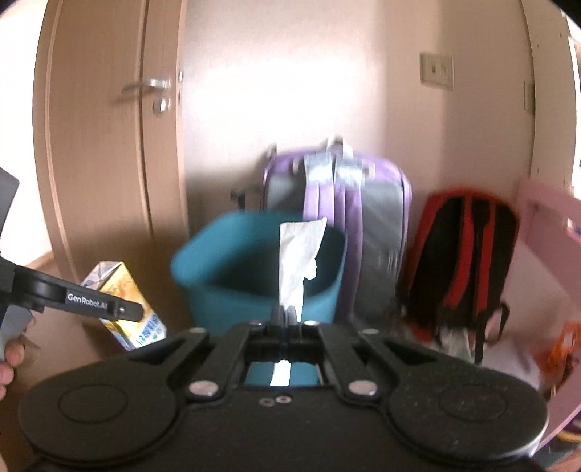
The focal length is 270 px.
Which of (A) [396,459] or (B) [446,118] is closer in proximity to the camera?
(A) [396,459]

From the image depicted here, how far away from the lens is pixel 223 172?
2.575ft

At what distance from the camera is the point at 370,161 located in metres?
0.455

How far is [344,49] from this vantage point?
1.727 ft

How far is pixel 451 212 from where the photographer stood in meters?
0.522

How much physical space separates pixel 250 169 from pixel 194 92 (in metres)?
0.314

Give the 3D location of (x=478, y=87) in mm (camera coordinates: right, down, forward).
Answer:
(470, -382, 433)

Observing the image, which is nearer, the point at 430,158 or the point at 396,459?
the point at 396,459

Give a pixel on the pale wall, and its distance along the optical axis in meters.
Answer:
(290, 90), 0.620 meters

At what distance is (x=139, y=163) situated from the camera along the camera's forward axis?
0.732 m

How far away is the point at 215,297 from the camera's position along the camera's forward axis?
11.84 inches

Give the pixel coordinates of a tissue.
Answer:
(298, 261)

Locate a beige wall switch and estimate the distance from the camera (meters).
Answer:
(437, 71), 0.463 meters

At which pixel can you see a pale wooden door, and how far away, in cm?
(101, 153), 73.3 cm

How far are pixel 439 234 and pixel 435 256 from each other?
0.167ft

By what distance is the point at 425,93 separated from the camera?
50.0 cm

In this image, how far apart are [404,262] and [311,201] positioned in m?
0.294

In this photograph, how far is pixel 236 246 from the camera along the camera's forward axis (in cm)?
50.3

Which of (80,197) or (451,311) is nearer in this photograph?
(451,311)

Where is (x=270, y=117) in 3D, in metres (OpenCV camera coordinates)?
(-0.027, -0.348, 0.669)

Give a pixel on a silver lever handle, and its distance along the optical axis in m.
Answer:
[159,83], 0.600 m

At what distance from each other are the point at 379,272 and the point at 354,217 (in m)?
0.146
